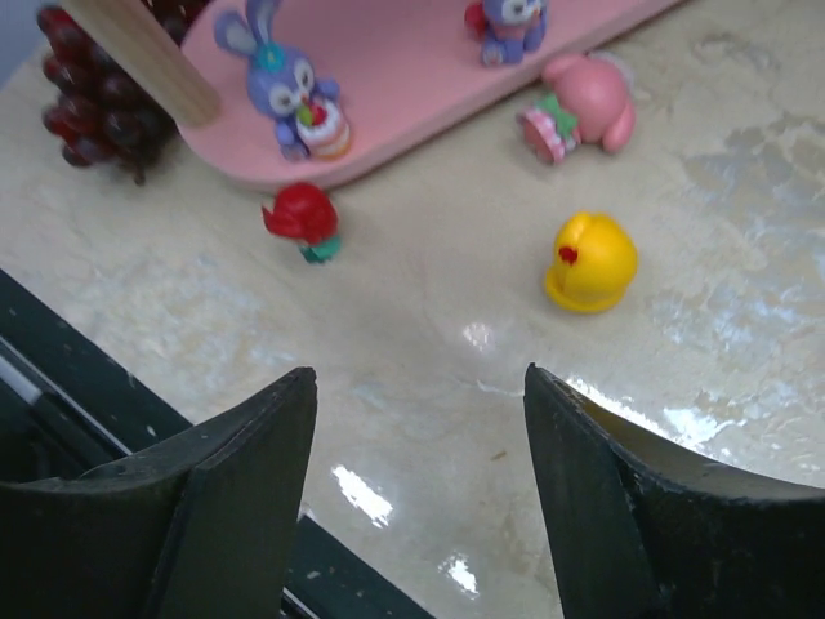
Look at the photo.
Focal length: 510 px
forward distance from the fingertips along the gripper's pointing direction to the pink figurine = 16.7 centimeters
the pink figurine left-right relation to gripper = right
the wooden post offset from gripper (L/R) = 14.2 centimeters to the left
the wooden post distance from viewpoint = 23.9 centimeters
